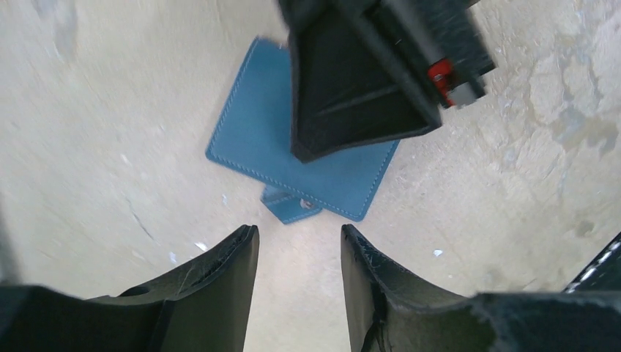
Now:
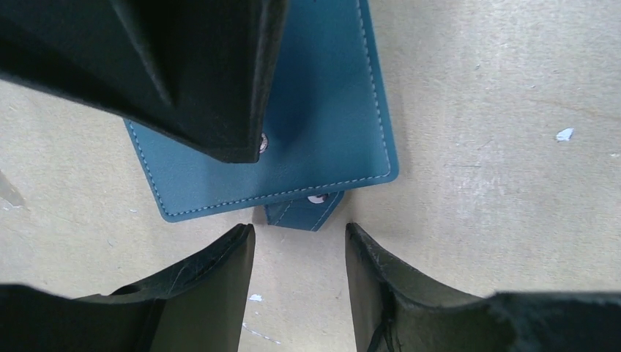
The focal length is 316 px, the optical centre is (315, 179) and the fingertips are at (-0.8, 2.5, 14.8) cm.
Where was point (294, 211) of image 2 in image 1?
[285, 203]
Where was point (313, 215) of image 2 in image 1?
[292, 212]
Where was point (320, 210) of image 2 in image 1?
[299, 211]
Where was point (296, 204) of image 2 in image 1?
[290, 200]
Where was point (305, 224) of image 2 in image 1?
[283, 215]
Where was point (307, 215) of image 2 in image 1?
[289, 210]
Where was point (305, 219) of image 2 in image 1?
[286, 212]
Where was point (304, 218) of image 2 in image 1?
[286, 211]
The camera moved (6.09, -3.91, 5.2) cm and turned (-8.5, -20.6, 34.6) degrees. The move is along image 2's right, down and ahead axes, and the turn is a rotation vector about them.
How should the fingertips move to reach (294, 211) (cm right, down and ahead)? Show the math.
Match in image 1: (285, 203)
Lens distortion: small
With the camera's turn undone = (285, 203) rotated by (8.5, 20.6, -34.6) degrees = (399, 137)
Parallax in x = 399 - 294 = 105 px
Pixels from centre = 399 - 315 = 84 px
Depth = (focal length * move right - pixels from centre * move ahead) / parallax = (316 * 6.09 - 84 * 5.2) / 105 = (1924.44 - 436.8) / 105 = 1487.64 / 105 = 14.2 cm
Right of the camera = (x - centre x) * depth / focal length = (294 - 315) * 14.2 / 316 = -0.9 cm
Down from the camera = (y - centre y) * depth / focal length = (211 - 179) * 14.2 / 316 = 1.4 cm
Offset = (right, down, depth) - fingertips = (-0.9, 1.4, 14.2) - (-0.8, 2.5, 14.8) = (-0.1, -1.1, -0.6) cm
Between the fingers? maybe
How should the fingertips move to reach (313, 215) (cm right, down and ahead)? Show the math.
Match in image 1: (292, 212)
Lens distortion: small
With the camera's turn undone = (292, 212) rotated by (8.5, 20.6, -34.6) degrees = (411, 141)
Parallax in x = 411 - 313 = 98 px
Pixels from centre = 411 - 315 = 96 px
Depth = (focal length * move right - pixels from centre * move ahead) / parallax = (316 * 6.09 - 96 * 5.2) / 98 = (1924.44 - 499.2) / 98 = 1425.24 / 98 = 14.5 cm
Right of the camera = (x - centre x) * depth / focal length = (313 - 315) * 14.5 / 316 = -0.1 cm
Down from the camera = (y - centre y) * depth / focal length = (215 - 179) * 14.5 / 316 = 1.7 cm
Offset = (right, down, depth) - fingertips = (-0.1, 1.7, 14.5) - (-0.8, 2.5, 14.8) = (0.7, -0.8, -0.3) cm
Between the fingers? yes
